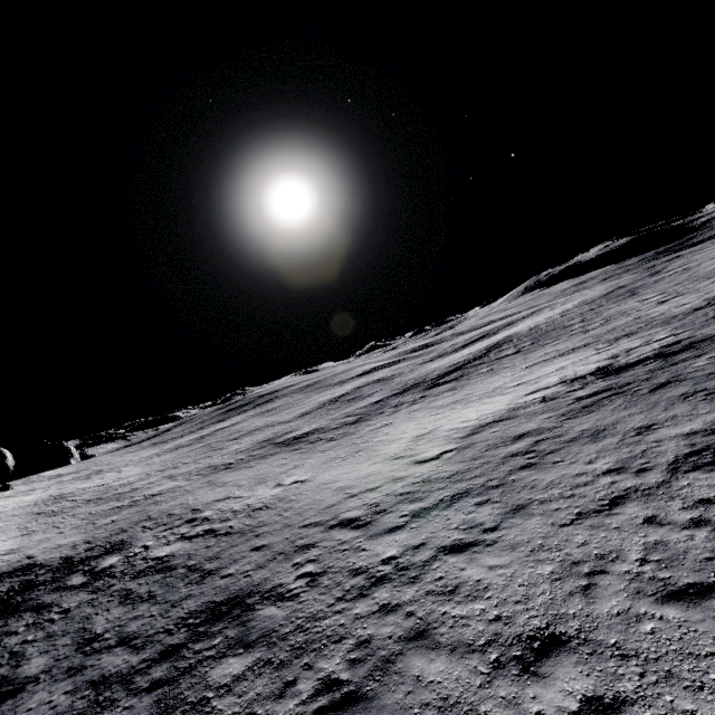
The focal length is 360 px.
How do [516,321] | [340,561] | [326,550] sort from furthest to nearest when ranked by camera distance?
1. [516,321]
2. [326,550]
3. [340,561]

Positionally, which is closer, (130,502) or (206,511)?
(206,511)

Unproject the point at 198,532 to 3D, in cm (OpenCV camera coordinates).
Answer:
(-755, 829, 1695)

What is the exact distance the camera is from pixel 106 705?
8.30m

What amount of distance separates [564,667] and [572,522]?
3.51m

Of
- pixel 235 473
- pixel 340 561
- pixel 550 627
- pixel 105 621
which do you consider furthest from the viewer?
pixel 235 473

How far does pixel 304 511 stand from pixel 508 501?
8557 mm

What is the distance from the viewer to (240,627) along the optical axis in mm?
9148

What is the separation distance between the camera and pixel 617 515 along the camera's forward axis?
774 cm

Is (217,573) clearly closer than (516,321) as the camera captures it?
Yes

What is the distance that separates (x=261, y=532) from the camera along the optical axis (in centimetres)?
1450

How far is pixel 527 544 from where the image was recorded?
795 centimetres

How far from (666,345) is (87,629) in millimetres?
26608

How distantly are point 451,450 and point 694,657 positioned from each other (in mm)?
10717

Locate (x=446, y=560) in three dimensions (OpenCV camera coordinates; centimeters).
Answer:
(211, 482, 850)

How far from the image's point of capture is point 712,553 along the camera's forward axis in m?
6.00

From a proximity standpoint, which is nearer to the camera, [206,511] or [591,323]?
[206,511]

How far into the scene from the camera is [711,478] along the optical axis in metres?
7.71

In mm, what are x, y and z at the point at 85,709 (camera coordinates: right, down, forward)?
(-6403, 8296, 8414)

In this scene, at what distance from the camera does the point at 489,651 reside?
588cm

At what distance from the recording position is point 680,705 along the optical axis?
4273 mm

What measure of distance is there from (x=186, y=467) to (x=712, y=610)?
3686 centimetres

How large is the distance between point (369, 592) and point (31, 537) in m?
28.7
